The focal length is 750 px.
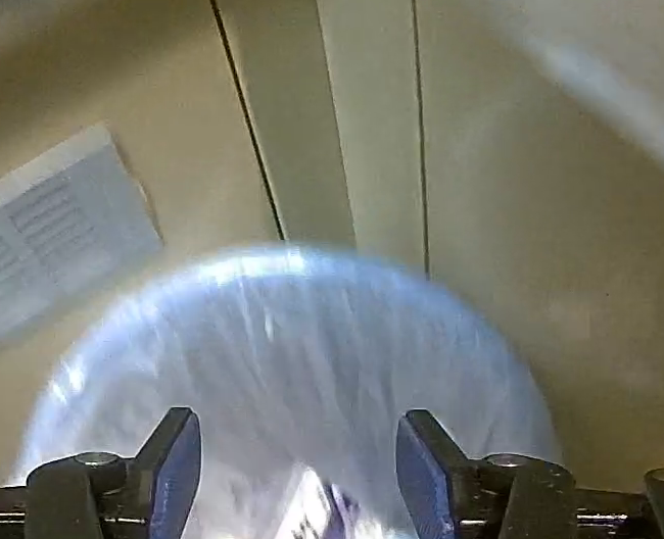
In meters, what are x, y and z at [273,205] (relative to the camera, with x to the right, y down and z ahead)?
(-0.030, -0.033, 0.392)

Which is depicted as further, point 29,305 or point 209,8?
point 29,305

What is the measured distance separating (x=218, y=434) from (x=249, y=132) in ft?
0.543

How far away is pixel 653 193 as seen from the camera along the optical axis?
0.610 ft

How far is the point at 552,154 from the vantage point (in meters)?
0.223

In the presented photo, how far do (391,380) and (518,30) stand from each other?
0.234m

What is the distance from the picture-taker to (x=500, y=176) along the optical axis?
26.1 cm

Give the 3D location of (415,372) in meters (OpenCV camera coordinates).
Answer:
(0.042, 0.052, 0.385)

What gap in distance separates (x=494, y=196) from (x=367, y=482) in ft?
0.616

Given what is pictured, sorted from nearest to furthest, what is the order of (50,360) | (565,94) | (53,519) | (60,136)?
1. (53,519)
2. (565,94)
3. (60,136)
4. (50,360)

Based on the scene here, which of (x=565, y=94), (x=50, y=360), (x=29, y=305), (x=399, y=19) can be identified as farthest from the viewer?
(x=50, y=360)

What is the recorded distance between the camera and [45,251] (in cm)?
32.3

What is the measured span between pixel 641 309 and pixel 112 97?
0.210m

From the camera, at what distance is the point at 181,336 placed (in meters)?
0.382

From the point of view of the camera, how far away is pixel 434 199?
0.324 metres

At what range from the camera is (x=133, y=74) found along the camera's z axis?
0.945 ft

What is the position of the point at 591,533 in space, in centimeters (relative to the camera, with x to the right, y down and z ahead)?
(3.2, 3.2, 8.6)

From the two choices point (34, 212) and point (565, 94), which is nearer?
point (565, 94)

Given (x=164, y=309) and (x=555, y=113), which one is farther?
(x=164, y=309)

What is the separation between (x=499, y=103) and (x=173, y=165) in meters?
0.159

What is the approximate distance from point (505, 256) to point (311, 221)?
0.485 ft

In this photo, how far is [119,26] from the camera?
0.885 feet

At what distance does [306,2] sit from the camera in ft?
1.026
